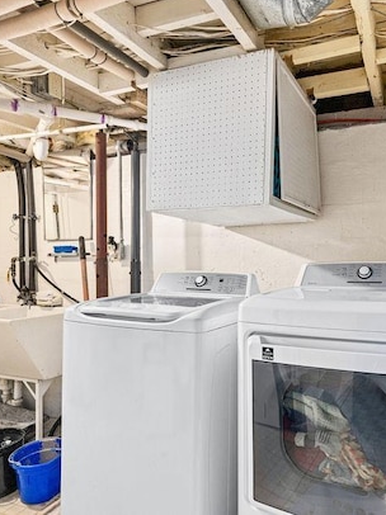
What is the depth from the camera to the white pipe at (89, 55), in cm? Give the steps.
Edges: (54, 28), (133, 81)
Actual span across the line of sight ≈ 43.7 cm
Span in pixels = √((133 - 54)² + (81 - 28)²) = 95 px
Focal length ≈ 420 px
Distance = focal length · actual span / span in pixels = 420 · 43.7 / 95 = 193.2 cm
